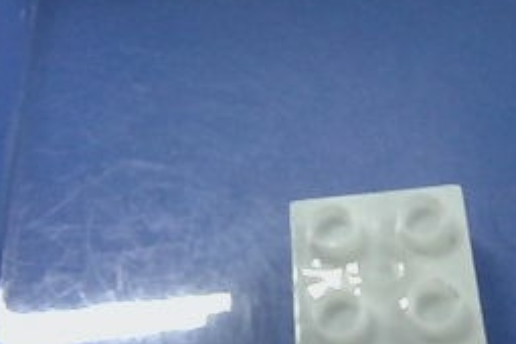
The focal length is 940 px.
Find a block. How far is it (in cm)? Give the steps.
Position in the image: (385, 286)
Edge pixels: (295, 282), (475, 275)
Apparent size = √((475 − 295)² + (282 − 275)²) = 180 px
Physical size ≈ 3.1 cm
Depth = focal length × physical size ÷ apparent size = 940 × 3.1 ÷ 180 = 16.2 cm
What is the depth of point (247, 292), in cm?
18.6
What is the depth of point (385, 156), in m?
0.201
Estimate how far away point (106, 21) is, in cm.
22.9
